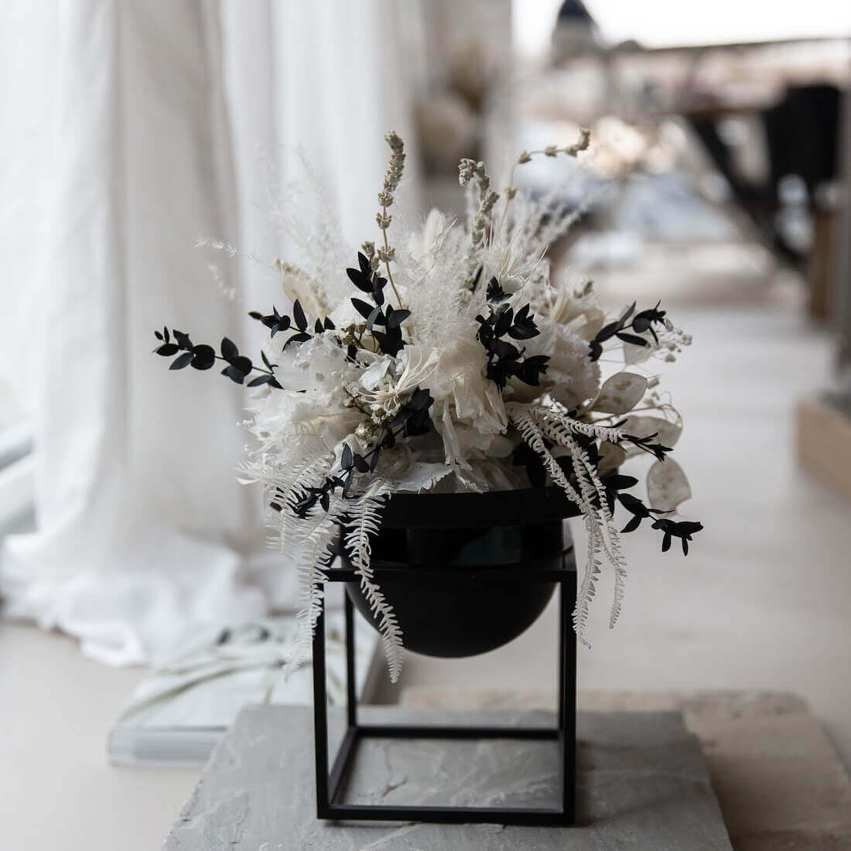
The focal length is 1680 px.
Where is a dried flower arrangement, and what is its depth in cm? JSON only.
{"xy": [453, 391], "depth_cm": 85.9}
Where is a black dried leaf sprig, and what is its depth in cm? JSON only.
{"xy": [364, 462], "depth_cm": 86.2}
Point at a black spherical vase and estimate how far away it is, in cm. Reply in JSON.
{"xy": [466, 549], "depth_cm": 90.7}
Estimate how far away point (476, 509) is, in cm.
87.2
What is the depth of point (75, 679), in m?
1.265
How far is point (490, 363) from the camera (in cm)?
87.4
